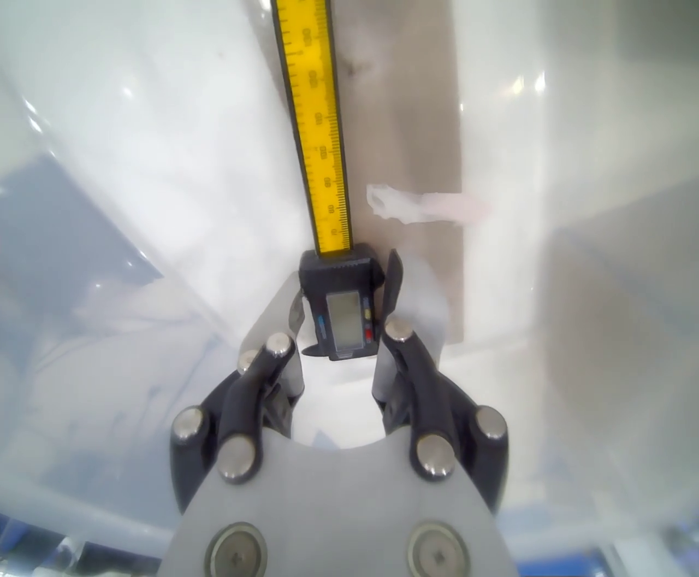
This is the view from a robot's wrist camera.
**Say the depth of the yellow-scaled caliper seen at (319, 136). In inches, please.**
3.3 in

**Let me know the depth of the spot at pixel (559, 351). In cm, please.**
16.5 cm

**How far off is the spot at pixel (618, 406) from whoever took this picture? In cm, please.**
13.9 cm

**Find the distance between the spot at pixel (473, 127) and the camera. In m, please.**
0.090 m

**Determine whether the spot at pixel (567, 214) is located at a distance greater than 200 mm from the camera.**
no

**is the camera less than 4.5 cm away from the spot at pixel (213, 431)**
no

